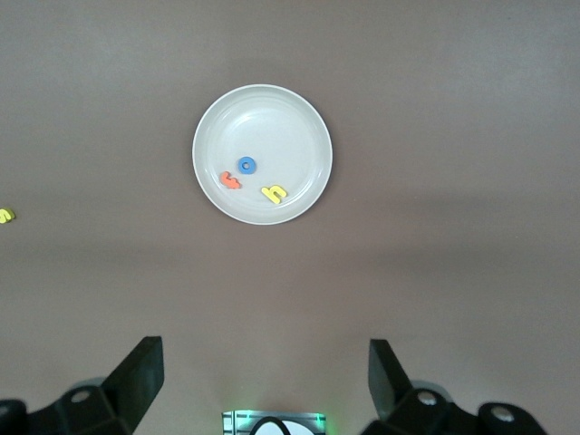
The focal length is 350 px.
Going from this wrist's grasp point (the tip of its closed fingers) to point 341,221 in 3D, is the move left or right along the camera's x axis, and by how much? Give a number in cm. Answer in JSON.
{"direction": "right", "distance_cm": 8.7}

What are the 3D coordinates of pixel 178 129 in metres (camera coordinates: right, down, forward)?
(-0.166, -0.131, 0.509)

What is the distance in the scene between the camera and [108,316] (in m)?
0.604

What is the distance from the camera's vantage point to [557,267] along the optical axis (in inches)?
22.17

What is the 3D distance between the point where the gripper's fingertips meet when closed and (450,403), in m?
0.084

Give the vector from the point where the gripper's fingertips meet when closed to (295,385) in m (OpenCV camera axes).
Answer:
(0.017, 0.245, 0.475)

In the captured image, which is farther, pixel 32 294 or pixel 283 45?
pixel 32 294

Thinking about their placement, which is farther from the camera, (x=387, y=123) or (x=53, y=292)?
(x=53, y=292)

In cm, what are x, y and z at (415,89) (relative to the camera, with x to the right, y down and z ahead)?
(17.3, -18.2, 49.0)

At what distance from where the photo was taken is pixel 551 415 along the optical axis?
64.5cm

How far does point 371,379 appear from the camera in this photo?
14.4cm

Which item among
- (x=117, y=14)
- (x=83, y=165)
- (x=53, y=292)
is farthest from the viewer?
(x=53, y=292)

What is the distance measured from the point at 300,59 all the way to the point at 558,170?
417mm

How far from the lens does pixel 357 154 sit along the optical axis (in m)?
0.517

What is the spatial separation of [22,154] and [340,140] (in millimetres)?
477

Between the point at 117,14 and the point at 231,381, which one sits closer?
the point at 117,14

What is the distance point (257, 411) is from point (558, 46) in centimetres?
75.8

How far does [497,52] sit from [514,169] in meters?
0.168

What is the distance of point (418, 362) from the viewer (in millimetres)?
619

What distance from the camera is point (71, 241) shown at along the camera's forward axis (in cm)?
56.3

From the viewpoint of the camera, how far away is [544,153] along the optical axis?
51.3 cm

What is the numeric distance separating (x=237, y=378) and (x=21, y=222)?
1.466 feet

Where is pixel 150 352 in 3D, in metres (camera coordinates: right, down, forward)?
(-0.055, 0.052, 0.136)

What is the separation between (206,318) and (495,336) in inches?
19.67

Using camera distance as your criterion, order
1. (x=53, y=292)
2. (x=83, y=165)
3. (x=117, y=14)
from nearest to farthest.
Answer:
(x=117, y=14)
(x=83, y=165)
(x=53, y=292)

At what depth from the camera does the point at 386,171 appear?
524 millimetres

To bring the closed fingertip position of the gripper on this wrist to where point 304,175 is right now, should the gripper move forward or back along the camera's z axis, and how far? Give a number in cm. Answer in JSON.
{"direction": "forward", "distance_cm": 35.6}
